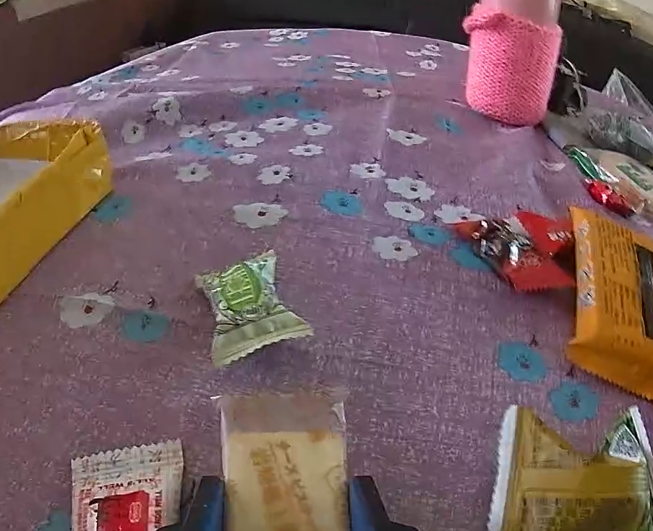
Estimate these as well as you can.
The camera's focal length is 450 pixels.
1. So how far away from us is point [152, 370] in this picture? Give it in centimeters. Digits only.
14.9
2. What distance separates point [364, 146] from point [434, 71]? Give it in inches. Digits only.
10.4
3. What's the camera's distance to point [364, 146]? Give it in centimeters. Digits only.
28.5
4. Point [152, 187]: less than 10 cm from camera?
Nope.
